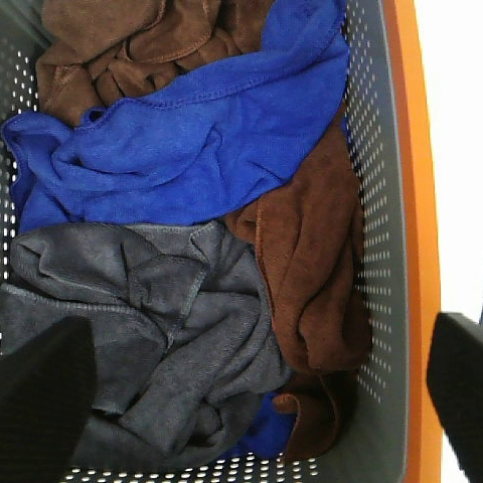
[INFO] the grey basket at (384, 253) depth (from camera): 28 cm
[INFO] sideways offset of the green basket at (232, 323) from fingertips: not in the image
